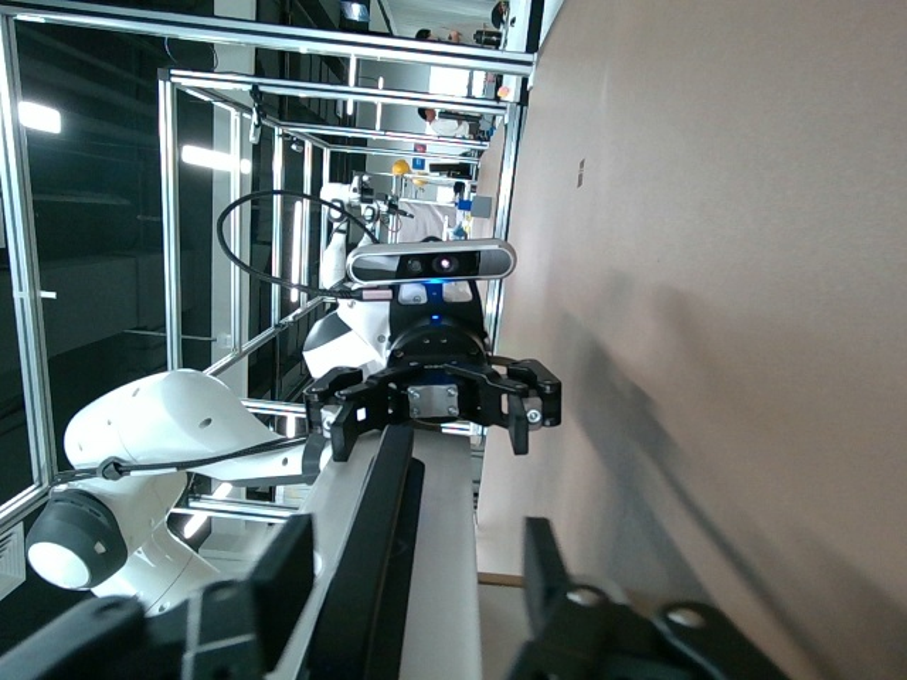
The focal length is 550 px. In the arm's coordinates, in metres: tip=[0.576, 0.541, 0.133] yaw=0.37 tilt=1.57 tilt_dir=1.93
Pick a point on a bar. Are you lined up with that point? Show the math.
Bar: pixel (376, 553)
Where the gripper would land if it went straight down: (858, 578)
Offset right in the picture ≈ -0.011 m
Offset up in the picture ≈ 0.011 m
Picture right, in the arm's axes = (cos(yaw), sin(yaw)) = (cos(0.37), sin(0.37)) = (0.932, 0.362)
Picture up, in the arm's axes = (-sin(yaw), cos(yaw)) = (-0.362, 0.932)
Move = offset right × picture right + offset up × picture up = -0.011 × (0.932, 0.362) + 0.011 × (-0.362, 0.932) = (-0.014, 0.006) m
Target = tip + move = (0.576, 0.541) + (-0.014, 0.006) = (0.562, 0.547) m
Distance to move = √((-0.014)² + 0.006²) = 0.015 m
Lined up (within 0.02 m)? 0.015 < 0.02, so yes
